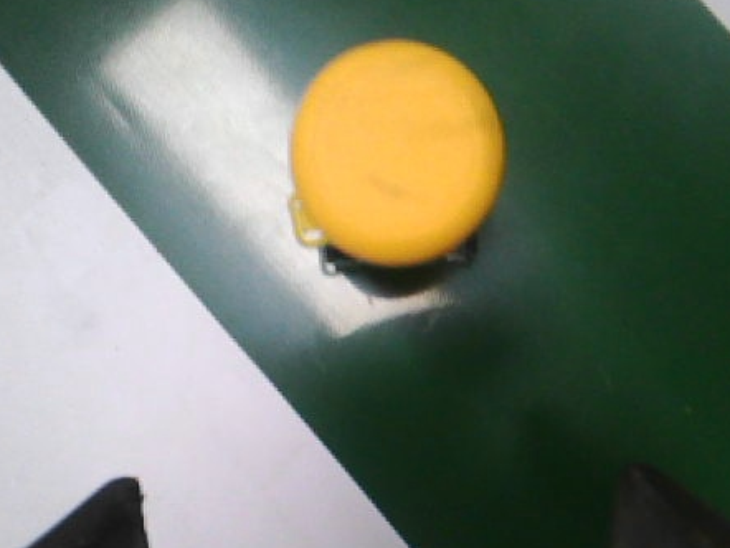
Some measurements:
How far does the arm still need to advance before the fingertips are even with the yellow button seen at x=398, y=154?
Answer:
45 millimetres
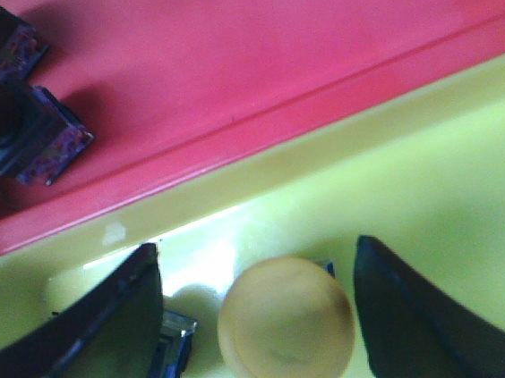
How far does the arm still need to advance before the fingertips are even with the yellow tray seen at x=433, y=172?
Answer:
85 millimetres
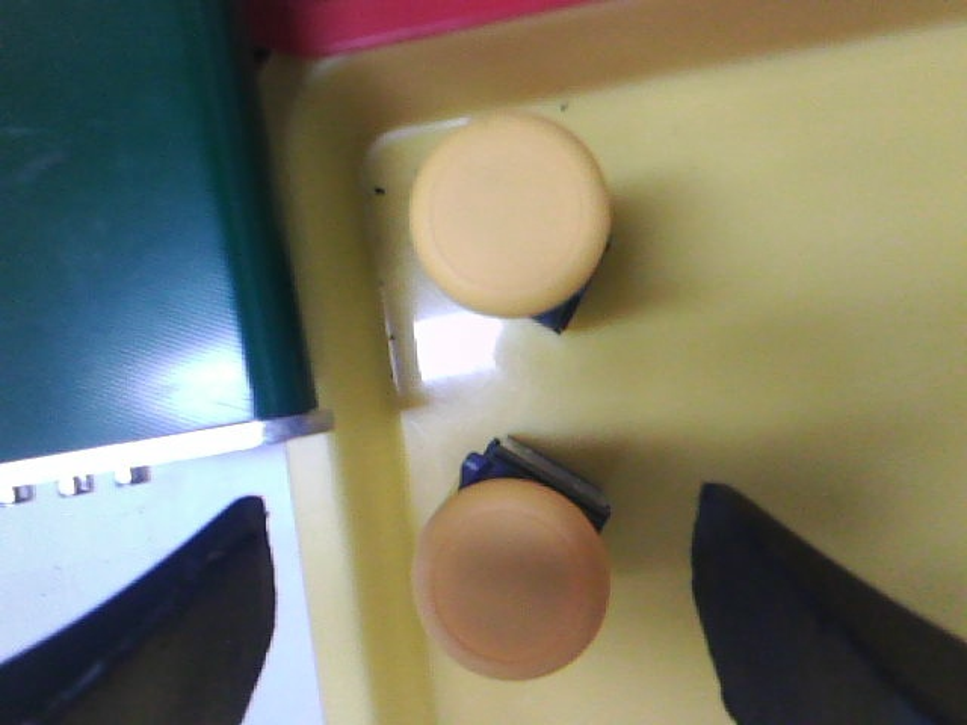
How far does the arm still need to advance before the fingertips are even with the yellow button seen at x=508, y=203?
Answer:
47 millimetres
